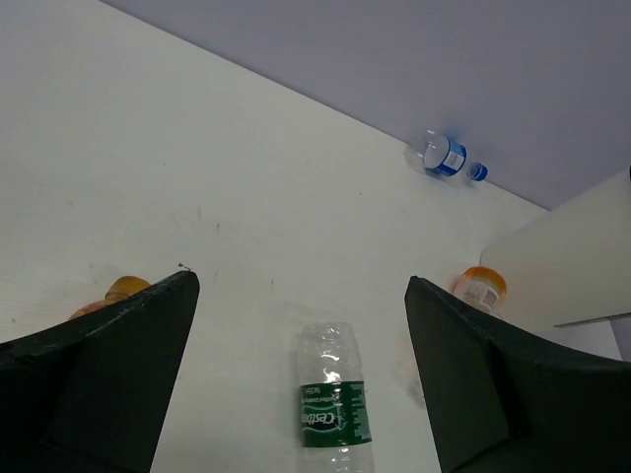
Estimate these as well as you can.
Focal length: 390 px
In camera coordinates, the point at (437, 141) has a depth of 0.644 m.
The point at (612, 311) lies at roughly 0.500 m from the camera.
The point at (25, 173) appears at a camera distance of 0.354 m.
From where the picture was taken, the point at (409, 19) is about 0.490 m away.
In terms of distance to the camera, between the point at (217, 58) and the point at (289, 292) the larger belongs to the point at (217, 58).
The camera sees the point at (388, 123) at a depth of 0.639 m.
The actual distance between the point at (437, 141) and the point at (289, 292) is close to 0.382 m.
